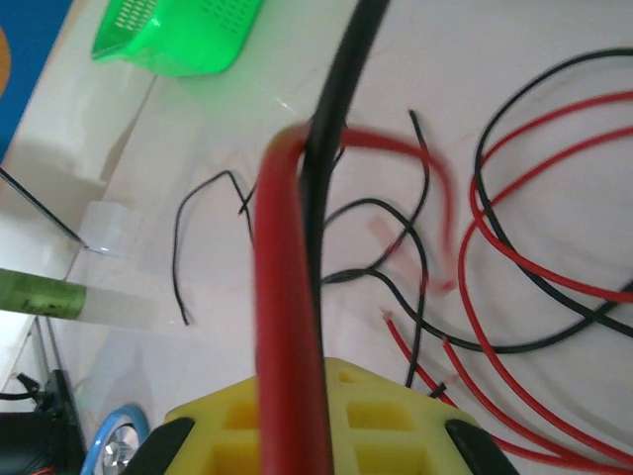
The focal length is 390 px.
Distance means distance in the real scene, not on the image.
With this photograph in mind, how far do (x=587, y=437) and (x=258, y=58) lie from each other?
0.384 metres

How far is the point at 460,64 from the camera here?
0.701 feet

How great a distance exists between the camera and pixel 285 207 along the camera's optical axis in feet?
0.186

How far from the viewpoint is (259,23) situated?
408 millimetres

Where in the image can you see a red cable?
[282,298]

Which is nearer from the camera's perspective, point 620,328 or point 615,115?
point 620,328

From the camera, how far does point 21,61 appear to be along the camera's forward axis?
1.818 ft

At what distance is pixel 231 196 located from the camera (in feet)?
1.104

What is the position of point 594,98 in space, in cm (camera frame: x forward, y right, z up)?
(16.0, 11.6, 5.8)

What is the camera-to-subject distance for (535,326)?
0.150 metres

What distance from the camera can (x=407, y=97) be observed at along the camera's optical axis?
0.233 meters

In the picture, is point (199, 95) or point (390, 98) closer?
point (390, 98)

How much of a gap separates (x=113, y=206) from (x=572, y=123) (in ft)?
1.617

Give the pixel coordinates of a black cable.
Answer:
(341, 80)

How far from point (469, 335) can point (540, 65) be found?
0.429 ft

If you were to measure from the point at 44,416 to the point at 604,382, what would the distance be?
50.1cm

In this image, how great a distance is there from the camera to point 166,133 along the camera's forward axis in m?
0.499

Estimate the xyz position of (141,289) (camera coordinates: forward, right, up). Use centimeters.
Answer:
(40.7, -18.1, -5.5)

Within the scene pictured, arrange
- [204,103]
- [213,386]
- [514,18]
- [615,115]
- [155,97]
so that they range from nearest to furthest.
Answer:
[615,115] < [514,18] < [213,386] < [204,103] < [155,97]
